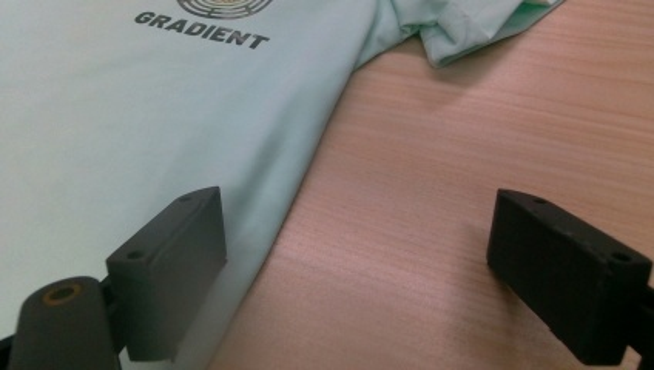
The depth of pixel (170, 165) is 0.116 m.
The camera is separated from pixel (39, 232) by 0.105 m.
Checking pixel (478, 304) against pixel (73, 30), the one with less depth is pixel (478, 304).
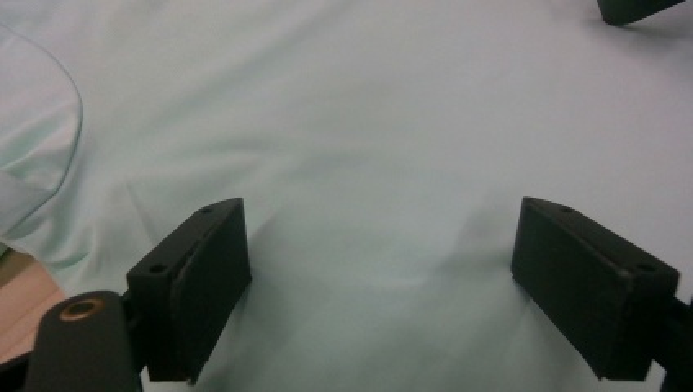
The depth of pixel (293, 142) is 0.126 m.
The camera is separated from pixel (509, 79) by 0.139 m.
Checking pixel (453, 62) against pixel (463, 267), the one with less depth is pixel (463, 267).
